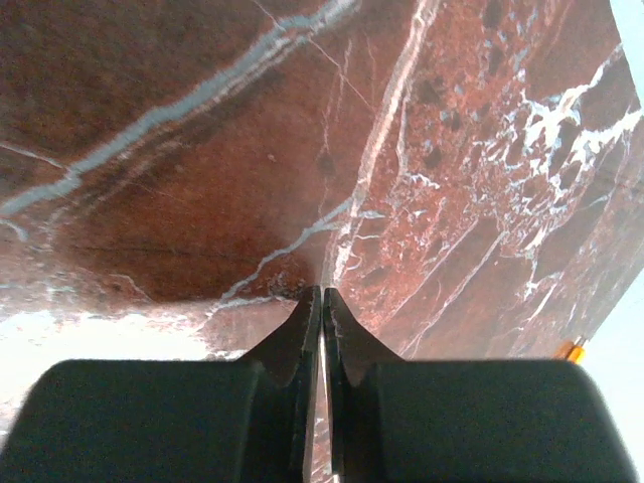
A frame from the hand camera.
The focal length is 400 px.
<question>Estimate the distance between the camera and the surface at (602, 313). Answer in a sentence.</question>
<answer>In camera coordinates, the surface at (602, 313) has a depth of 22.4 inches.</answer>
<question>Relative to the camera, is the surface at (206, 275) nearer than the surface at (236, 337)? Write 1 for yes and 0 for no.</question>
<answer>1</answer>
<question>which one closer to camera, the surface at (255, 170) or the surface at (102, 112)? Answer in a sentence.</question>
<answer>Out of the surface at (255, 170) and the surface at (102, 112), closest to the camera is the surface at (102, 112).</answer>
